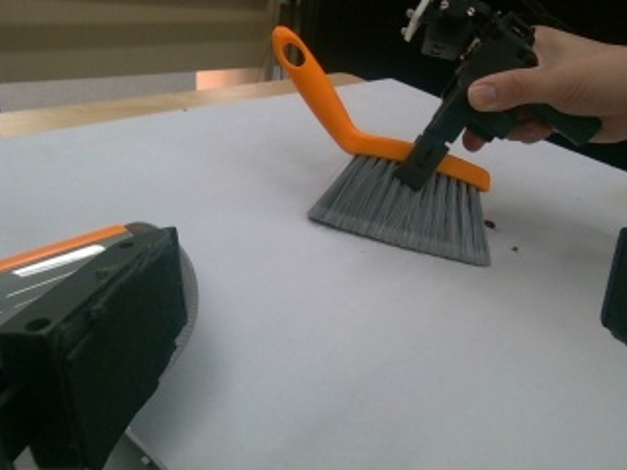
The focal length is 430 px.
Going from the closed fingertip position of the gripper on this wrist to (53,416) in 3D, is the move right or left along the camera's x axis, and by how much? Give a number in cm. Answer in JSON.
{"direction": "left", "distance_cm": 5.4}

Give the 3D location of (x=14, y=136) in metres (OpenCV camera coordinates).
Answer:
(-0.250, -0.083, 0.375)

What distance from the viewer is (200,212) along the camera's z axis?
1.049 feet

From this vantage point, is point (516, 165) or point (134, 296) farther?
point (516, 165)

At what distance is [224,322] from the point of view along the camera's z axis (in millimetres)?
237

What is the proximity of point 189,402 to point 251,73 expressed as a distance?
1845 millimetres

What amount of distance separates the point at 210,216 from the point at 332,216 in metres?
0.090

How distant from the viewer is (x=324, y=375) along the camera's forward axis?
217mm

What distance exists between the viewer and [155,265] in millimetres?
80

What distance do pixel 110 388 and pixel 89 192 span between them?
29.0 cm

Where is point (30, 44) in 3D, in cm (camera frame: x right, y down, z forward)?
(-82.7, -56.1, 130.2)

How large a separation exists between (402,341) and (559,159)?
428mm

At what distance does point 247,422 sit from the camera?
19.2 centimetres

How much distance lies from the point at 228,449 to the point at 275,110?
41.8 cm

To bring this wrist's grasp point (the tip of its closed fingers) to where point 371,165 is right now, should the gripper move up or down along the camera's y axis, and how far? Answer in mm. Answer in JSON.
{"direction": "up", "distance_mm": 60}

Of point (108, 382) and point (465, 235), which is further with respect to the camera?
point (465, 235)

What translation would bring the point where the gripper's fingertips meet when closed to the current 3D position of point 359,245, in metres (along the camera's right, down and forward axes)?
(0.015, 0.002, 0.200)

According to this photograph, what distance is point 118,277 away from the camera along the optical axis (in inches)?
2.78

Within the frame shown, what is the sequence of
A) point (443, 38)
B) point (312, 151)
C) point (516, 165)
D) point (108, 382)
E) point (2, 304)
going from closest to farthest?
point (108, 382) → point (2, 304) → point (443, 38) → point (312, 151) → point (516, 165)

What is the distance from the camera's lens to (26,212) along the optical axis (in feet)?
0.956

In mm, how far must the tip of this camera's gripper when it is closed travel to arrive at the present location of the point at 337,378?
124

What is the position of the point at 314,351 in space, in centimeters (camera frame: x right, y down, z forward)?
(0.1, 6.2, 22.8)

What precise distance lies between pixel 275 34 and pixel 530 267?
0.266 metres

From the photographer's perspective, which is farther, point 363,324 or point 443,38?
point 443,38

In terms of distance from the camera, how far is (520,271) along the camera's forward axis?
313 mm

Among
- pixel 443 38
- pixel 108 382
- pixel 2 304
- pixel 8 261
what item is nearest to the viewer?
pixel 108 382

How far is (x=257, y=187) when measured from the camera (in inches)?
14.26
